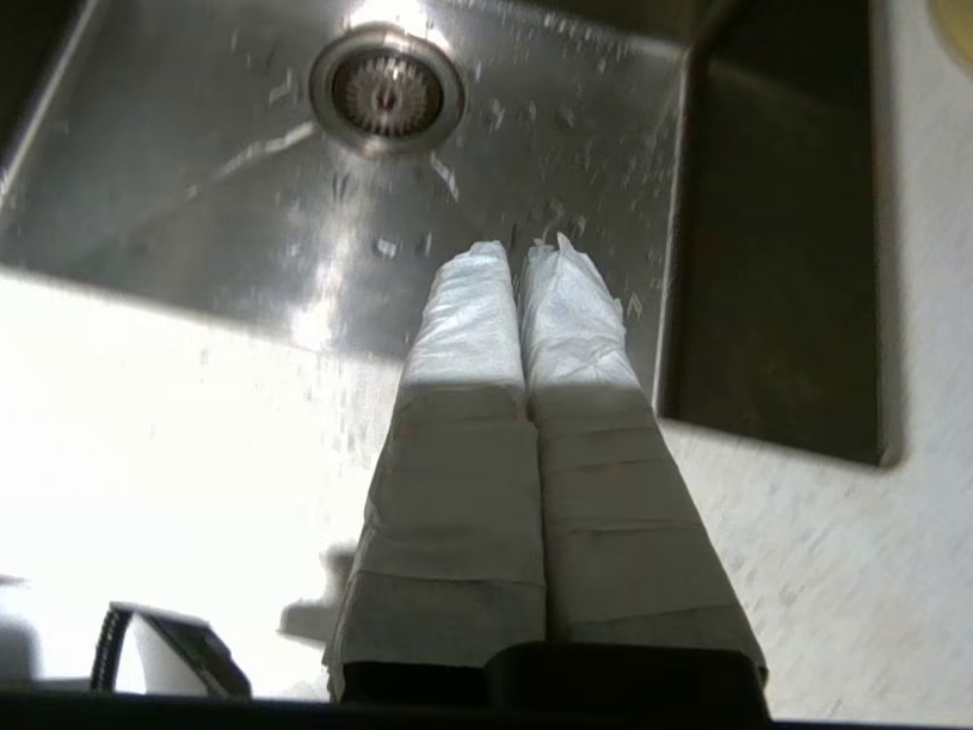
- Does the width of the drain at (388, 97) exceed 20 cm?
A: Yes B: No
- B
